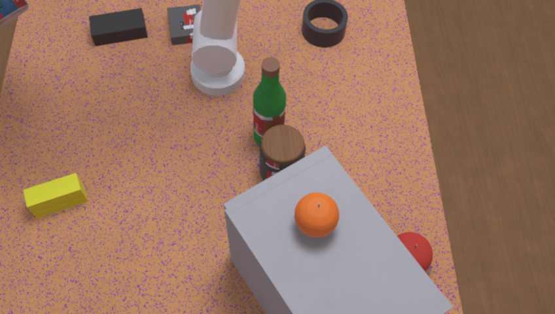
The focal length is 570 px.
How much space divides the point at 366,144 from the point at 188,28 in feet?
1.503

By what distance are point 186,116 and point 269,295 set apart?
0.459 m

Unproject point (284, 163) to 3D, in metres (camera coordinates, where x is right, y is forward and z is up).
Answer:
(0.012, 1.003, -0.012)

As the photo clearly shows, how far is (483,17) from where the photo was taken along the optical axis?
7.311 feet

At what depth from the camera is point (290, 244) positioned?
80.5 cm

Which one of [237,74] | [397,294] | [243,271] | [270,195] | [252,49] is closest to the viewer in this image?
[397,294]

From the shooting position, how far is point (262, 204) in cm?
83.2

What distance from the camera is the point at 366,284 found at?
780mm

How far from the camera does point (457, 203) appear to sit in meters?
1.849

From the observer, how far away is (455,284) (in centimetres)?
101.2

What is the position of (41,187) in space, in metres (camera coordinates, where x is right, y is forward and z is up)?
(-0.420, 1.021, -0.054)

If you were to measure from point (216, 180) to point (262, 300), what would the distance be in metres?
0.262

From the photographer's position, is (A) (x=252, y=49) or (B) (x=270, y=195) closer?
(B) (x=270, y=195)

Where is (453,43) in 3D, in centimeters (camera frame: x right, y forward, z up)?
(66.5, 216.4, 42.8)

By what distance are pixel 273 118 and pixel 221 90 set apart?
182 mm

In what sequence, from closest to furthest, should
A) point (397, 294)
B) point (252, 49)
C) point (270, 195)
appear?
1. point (397, 294)
2. point (270, 195)
3. point (252, 49)

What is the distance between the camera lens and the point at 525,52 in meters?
2.154

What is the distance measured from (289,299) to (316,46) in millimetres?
656

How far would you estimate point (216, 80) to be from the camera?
1162 millimetres

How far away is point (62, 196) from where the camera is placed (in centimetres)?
101.8

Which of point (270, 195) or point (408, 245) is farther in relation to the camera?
point (408, 245)

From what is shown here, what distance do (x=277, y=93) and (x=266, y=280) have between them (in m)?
0.336
